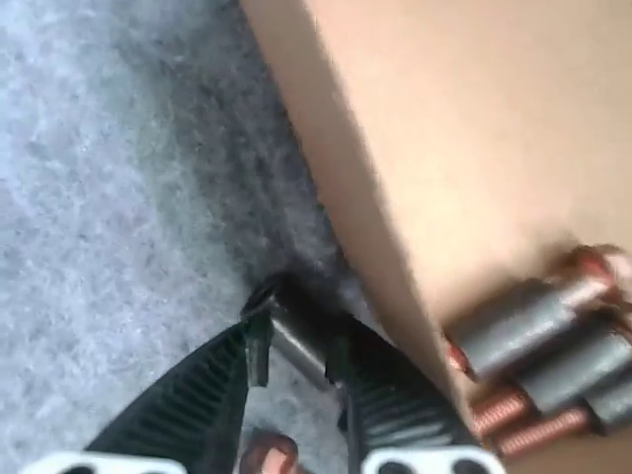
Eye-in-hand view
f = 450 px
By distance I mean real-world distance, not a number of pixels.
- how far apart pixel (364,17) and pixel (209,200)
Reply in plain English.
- Between pixel (364,17) and pixel (209,200), the distance is 69 mm.
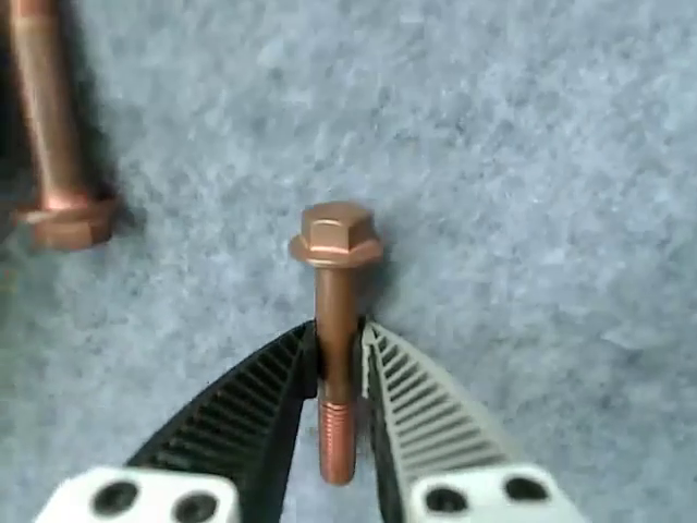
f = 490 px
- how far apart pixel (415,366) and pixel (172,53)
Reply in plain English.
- Between pixel (415,366) and pixel (172,53), the distance is 84 mm.
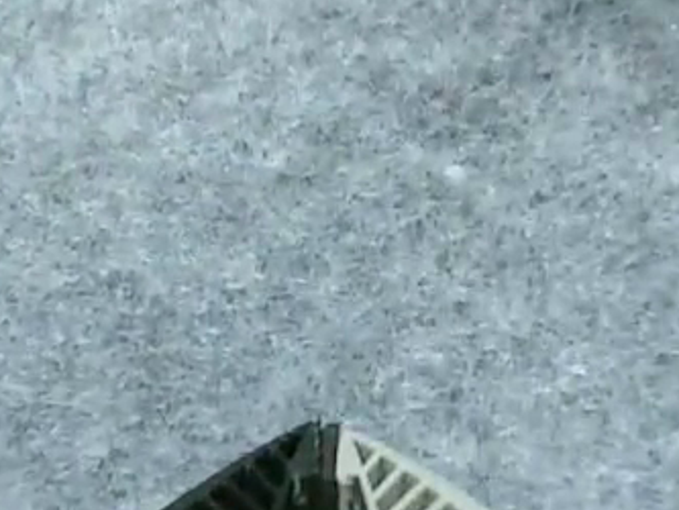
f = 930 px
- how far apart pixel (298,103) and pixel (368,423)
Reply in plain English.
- Between pixel (298,103) and pixel (368,423), the distance is 45 mm.
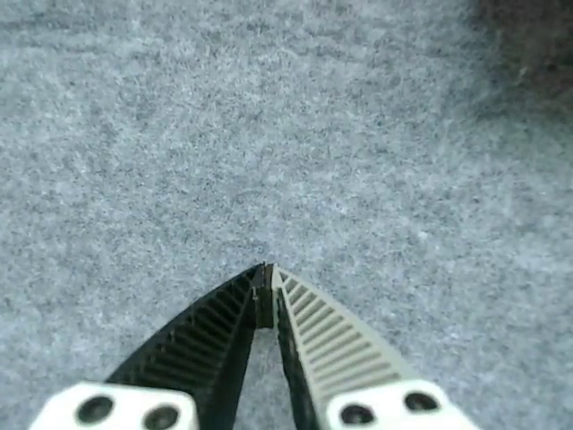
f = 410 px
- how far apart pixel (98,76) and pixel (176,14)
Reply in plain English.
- Between pixel (98,76) and pixel (176,14), the distance is 30 mm.
